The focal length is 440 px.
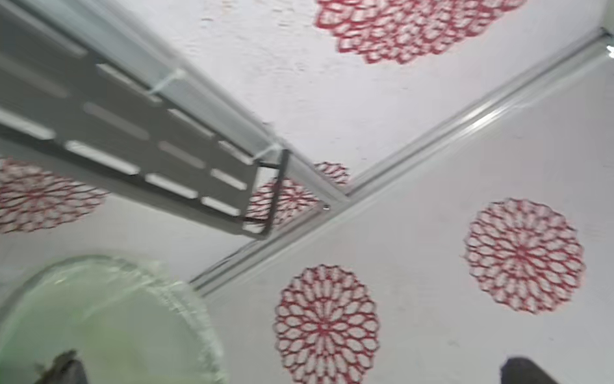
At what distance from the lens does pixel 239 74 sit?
478 mm

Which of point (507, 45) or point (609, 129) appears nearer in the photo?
point (507, 45)

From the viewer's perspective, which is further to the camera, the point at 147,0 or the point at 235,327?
the point at 235,327

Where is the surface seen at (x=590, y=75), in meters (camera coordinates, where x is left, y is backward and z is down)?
(-0.483, -0.735, -0.190)

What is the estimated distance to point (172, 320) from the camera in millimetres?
480

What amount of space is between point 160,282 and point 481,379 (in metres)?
0.524

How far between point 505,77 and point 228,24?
521mm

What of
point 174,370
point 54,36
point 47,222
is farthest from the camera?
point 47,222

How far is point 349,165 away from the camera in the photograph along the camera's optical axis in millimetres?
773

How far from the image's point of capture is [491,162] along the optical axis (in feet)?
2.543

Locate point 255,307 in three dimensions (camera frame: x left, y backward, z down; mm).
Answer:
(106, -913, 210)

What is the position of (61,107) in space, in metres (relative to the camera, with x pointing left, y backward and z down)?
(0.191, -0.330, -0.063)

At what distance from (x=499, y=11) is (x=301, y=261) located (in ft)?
1.806

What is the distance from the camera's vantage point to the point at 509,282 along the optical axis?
72.8 cm

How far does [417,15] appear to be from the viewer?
50.6 centimetres

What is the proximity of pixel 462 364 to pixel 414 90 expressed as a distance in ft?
1.359

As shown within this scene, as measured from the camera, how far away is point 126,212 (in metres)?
0.640

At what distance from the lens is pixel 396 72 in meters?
0.590

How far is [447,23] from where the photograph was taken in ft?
1.779

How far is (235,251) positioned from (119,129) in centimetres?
56.4

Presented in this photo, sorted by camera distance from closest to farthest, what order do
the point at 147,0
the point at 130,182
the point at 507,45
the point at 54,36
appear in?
the point at 54,36
the point at 147,0
the point at 130,182
the point at 507,45

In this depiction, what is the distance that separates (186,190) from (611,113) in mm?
681

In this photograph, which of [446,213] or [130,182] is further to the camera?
[446,213]
